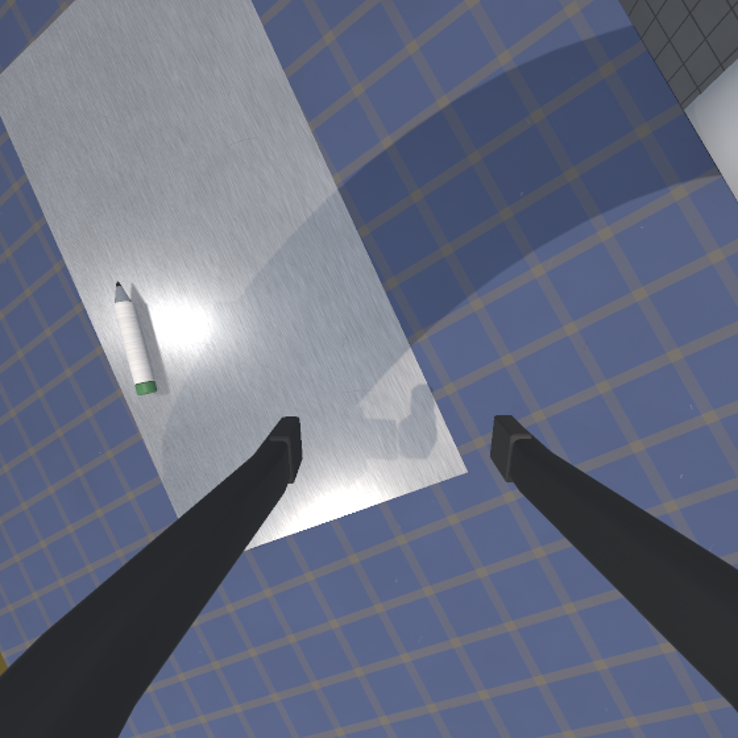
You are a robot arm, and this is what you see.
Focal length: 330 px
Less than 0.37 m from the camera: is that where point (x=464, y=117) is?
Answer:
Yep
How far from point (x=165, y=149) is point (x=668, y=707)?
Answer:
0.487 m
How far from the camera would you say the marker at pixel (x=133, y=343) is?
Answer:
0.242 m
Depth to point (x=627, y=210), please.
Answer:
0.179 m
